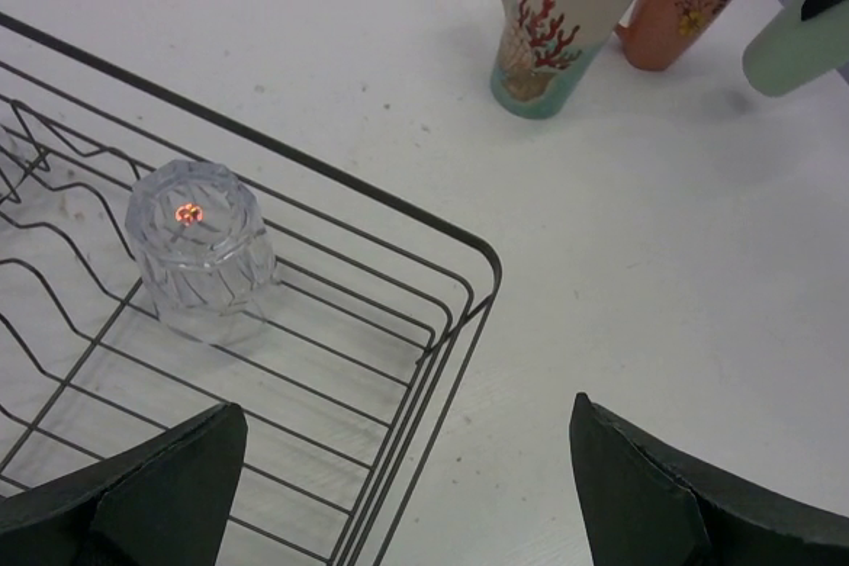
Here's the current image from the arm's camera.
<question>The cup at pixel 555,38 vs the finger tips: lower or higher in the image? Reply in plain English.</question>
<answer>In the image, the cup at pixel 555,38 appears higher than the finger tips.</answer>
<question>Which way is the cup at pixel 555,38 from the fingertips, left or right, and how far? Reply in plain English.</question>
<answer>106 mm to the right to line up with the cup at pixel 555,38.</answer>
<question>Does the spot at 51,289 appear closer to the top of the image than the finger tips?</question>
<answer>Yes.</answer>
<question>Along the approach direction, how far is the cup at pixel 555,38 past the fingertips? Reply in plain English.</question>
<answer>Around 391 mm forward.</answer>
